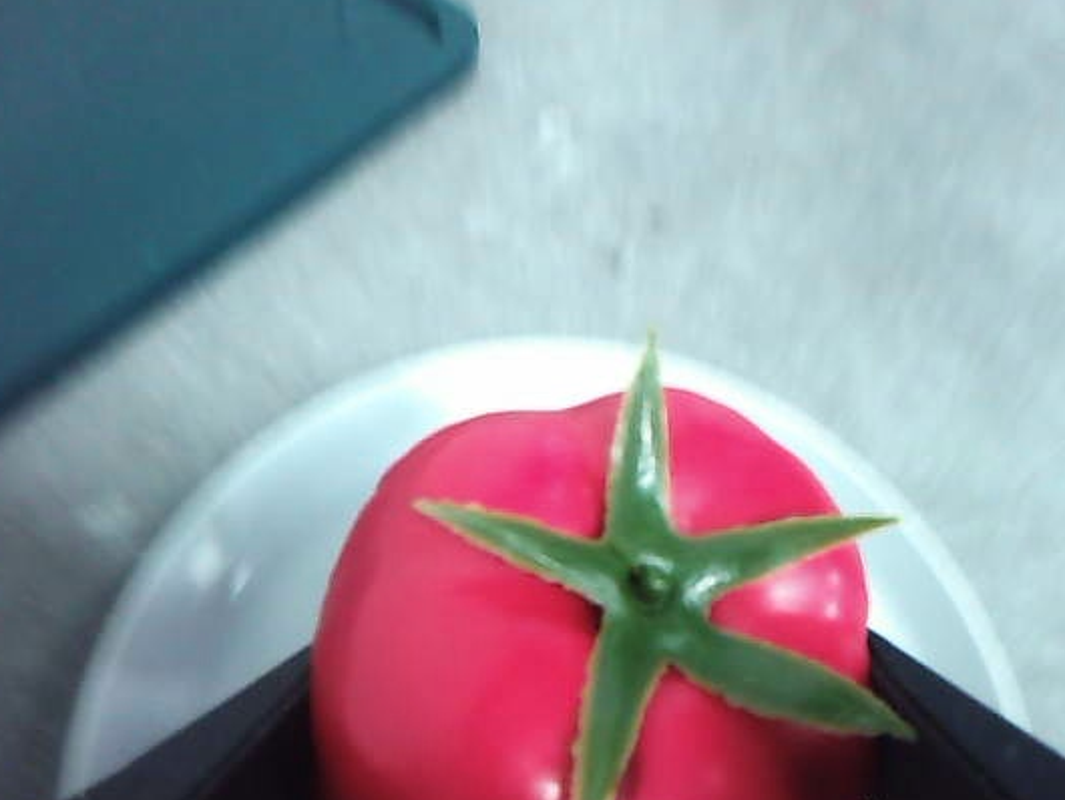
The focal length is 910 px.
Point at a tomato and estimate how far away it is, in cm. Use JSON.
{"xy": [593, 710], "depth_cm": 10.1}
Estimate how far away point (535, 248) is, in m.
0.267
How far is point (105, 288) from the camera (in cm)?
22.8
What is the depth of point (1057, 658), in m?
0.232
